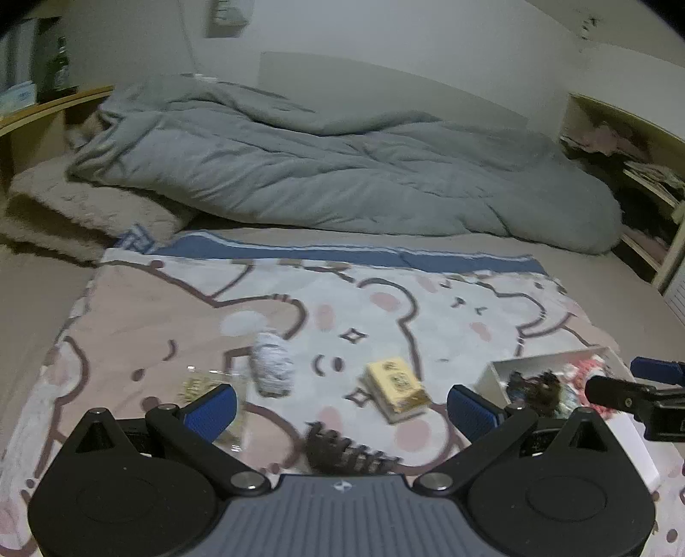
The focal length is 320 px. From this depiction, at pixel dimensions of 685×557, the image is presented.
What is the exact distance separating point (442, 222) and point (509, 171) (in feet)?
1.56

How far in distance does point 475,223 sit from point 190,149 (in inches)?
28.26

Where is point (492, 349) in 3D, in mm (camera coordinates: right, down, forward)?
(239, 58, 465)

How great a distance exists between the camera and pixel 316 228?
0.69m

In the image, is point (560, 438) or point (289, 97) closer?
point (560, 438)

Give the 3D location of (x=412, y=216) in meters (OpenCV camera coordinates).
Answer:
(0.171, -0.233, 0.732)

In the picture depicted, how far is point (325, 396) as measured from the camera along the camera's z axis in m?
0.36

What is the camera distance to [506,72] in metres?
0.94

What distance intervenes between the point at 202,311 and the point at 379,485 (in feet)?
1.41

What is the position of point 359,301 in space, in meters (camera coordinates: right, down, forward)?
(0.027, -0.018, 0.493)

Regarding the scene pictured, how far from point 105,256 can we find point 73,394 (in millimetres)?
252

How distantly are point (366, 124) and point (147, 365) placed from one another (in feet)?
3.02

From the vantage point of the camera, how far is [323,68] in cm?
87.8

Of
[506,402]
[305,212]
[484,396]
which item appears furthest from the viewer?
[305,212]

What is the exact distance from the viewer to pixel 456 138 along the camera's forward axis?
92.3cm

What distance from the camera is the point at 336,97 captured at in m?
0.96

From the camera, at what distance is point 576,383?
0.41 metres

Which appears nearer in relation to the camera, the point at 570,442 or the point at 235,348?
the point at 570,442

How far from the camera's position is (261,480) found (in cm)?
6.1

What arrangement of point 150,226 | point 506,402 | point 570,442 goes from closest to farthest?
point 570,442
point 506,402
point 150,226

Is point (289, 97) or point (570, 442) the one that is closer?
point (570, 442)

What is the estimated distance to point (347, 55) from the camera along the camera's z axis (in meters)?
0.86

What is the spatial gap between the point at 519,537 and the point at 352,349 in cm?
38.6
